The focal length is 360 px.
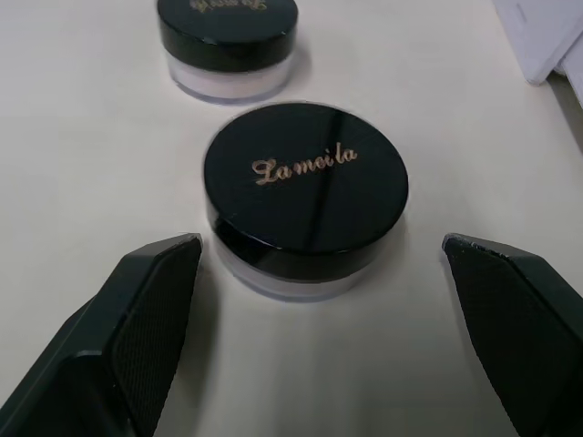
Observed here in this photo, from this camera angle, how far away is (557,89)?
0.564 feet

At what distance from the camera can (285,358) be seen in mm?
94

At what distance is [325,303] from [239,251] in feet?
0.105

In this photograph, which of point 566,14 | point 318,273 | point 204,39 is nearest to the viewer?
point 318,273

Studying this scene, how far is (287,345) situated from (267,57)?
0.321ft

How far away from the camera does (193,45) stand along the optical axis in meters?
0.120

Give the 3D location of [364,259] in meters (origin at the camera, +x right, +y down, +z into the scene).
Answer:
(0.018, 0.011, 0.088)

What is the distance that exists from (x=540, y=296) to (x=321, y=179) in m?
0.051

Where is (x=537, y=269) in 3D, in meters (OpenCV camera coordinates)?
(0.047, 0.010, 0.069)

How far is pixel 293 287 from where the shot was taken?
9.4cm

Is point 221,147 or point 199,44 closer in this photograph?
point 221,147

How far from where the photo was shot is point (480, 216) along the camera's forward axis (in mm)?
124

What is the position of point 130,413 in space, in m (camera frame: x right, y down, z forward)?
(-0.028, 0.034, 0.061)

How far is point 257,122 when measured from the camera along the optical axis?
0.314 ft

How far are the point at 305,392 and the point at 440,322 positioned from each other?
4.3cm

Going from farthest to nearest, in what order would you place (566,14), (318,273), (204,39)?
(566,14), (204,39), (318,273)

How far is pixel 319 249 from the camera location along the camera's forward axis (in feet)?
0.259

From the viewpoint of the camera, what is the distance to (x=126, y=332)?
0.193ft

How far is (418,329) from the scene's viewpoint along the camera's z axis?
0.329 ft

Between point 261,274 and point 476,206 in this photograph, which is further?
point 476,206

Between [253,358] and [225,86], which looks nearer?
[253,358]
